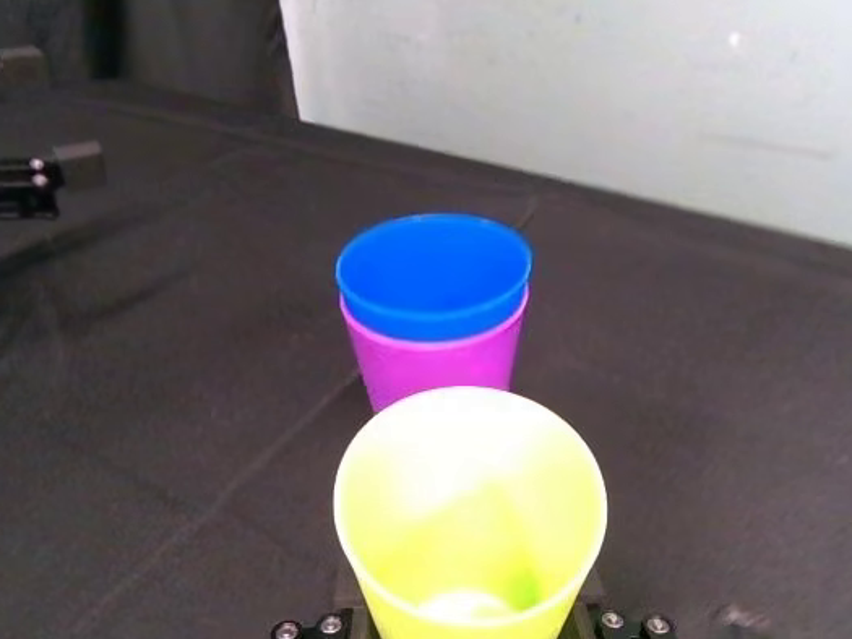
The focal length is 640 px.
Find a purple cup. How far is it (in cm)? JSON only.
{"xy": [398, 368], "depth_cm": 20.4}
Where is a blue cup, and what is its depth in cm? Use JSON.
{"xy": [424, 278], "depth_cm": 24.5}
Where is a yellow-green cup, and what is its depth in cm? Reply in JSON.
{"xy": [471, 497], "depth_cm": 17.4}
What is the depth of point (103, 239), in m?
0.43
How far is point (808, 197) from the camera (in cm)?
61.5
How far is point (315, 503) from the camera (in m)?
0.25
